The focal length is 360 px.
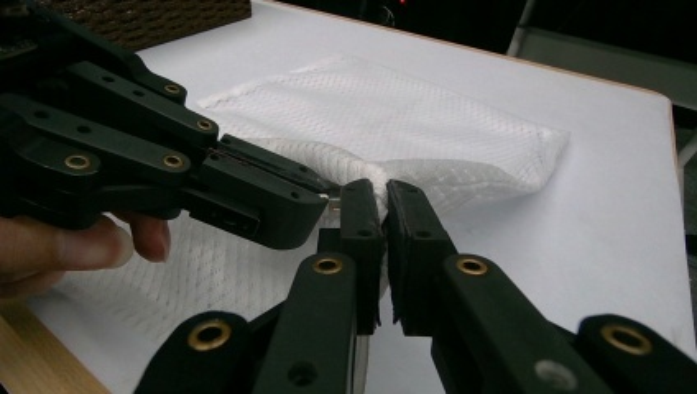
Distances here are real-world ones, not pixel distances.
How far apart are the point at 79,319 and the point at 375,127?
0.786 feet

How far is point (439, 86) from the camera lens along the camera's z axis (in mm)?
373

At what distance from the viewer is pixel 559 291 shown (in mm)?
194

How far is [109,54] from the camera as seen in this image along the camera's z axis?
12.8 cm

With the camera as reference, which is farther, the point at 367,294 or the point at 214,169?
the point at 214,169

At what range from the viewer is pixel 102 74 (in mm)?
121

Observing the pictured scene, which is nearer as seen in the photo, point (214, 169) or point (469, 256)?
point (469, 256)

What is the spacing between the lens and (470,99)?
13.88 inches

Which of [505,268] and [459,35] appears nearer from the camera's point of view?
[505,268]

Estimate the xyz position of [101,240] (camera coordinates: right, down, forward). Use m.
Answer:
(-0.076, 0.014, 0.110)

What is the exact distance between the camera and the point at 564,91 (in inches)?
15.27

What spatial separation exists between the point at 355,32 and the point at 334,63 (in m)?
0.120

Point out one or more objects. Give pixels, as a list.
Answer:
- bag (370, 174)

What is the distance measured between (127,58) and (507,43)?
1740 mm

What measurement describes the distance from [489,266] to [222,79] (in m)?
0.371

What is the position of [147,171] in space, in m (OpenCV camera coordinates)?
(-0.057, -0.007, 0.101)

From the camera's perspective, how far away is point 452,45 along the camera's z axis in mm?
484

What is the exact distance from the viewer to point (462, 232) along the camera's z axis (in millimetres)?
222
